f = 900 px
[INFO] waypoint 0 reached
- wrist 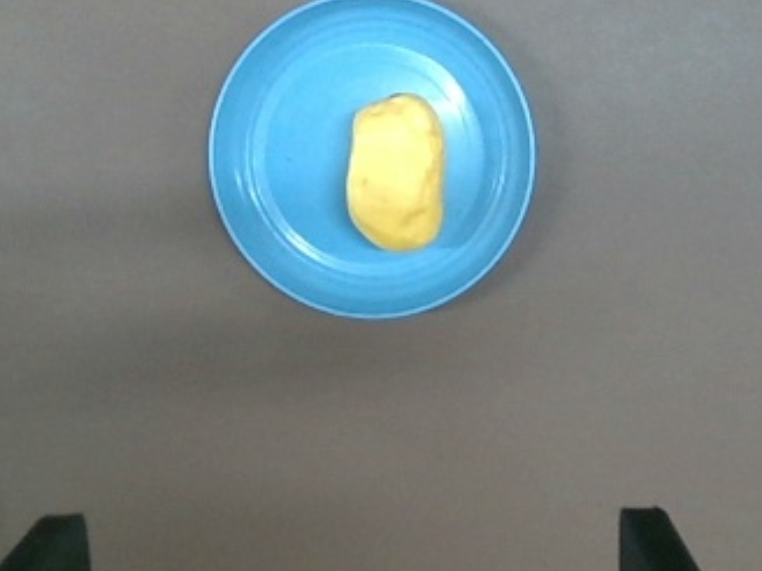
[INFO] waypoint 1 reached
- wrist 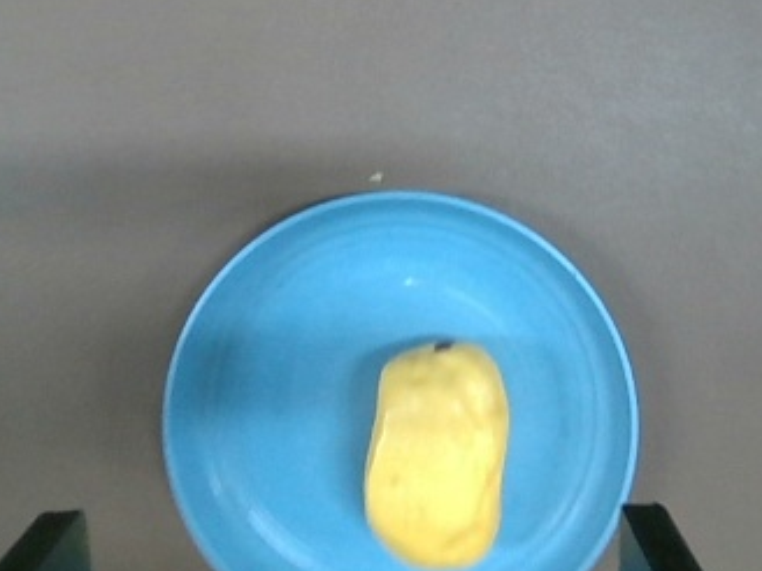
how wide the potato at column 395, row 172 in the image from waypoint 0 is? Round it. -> 6cm
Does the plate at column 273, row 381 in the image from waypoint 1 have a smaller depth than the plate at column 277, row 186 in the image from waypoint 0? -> yes
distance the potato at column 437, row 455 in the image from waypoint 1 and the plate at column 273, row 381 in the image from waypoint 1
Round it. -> 9cm
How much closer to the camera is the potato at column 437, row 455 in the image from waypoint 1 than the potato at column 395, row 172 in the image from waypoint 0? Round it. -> 17cm
